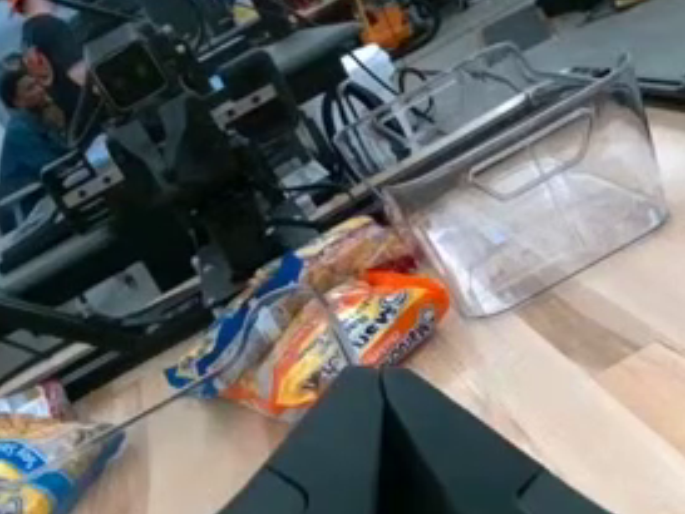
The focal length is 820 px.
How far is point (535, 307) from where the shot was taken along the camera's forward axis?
1.642 feet

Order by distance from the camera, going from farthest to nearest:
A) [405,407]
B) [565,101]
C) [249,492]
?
[565,101]
[405,407]
[249,492]

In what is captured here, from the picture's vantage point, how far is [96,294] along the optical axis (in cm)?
108.2

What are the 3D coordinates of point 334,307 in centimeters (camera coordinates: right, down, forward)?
(-0.6, 3.3, 53.4)

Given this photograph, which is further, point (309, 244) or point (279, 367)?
point (309, 244)

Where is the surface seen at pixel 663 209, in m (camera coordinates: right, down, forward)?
(0.197, -0.029, 0.517)

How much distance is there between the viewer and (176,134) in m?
0.556

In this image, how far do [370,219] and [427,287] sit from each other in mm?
199

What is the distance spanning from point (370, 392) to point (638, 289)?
1.326 ft

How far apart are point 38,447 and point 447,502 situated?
555 mm

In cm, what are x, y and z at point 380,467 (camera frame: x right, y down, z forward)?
(0.4, 2.1, 8.2)

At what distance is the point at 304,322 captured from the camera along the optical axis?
0.545 meters

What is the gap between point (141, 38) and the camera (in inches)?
22.57

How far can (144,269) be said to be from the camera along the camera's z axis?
3.575 ft

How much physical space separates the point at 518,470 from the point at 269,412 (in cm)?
45.3

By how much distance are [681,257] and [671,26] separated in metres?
3.730

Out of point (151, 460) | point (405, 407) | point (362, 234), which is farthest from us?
point (362, 234)

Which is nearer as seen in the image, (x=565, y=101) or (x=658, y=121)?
(x=565, y=101)

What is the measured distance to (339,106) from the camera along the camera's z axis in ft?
3.862

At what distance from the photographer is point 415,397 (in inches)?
3.71

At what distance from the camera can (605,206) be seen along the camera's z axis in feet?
1.671

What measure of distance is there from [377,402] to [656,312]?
381 mm

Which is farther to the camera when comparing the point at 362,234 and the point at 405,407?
the point at 362,234
